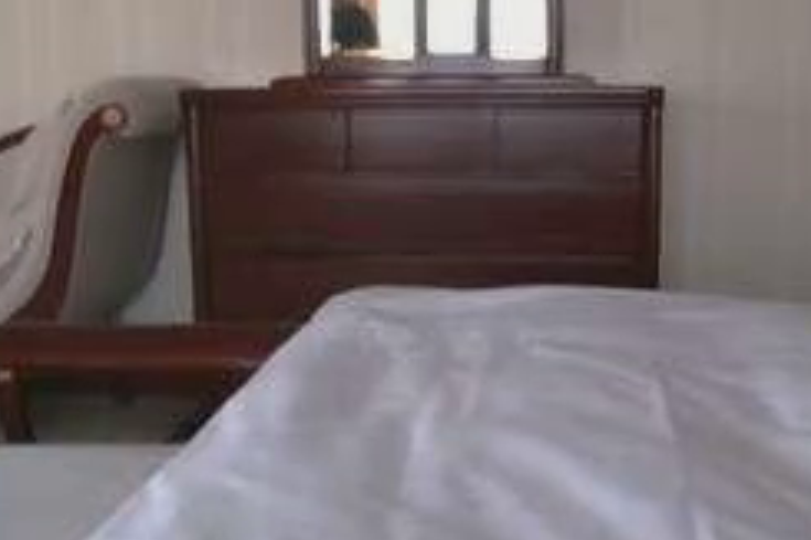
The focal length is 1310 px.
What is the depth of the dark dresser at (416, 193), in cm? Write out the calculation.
Physical size ≈ 110.9 cm
Edge pixels: (193, 203), (656, 184)
Size in pixels = √((656 − 193)² + (203 − 184)²) = 463 px
Depth = focal length × physical size ÷ size in pixels = 1310 × 110.9 ÷ 463 = 313.8 cm
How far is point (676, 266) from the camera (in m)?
3.61
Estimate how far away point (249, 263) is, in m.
3.16
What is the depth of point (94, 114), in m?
2.86
